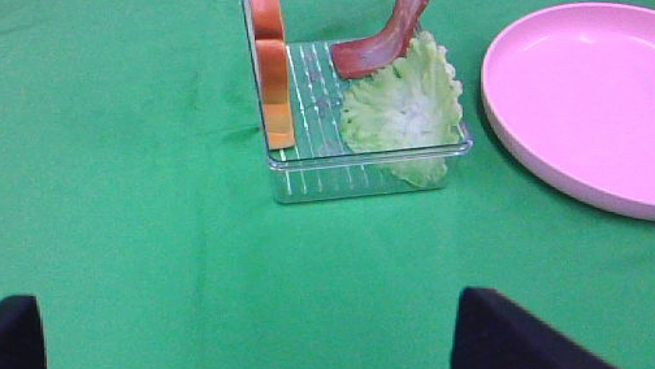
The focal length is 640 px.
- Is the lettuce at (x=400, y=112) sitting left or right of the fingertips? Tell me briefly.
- right
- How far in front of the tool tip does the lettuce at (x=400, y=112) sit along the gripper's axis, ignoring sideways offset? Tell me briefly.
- 0.365 m forward.
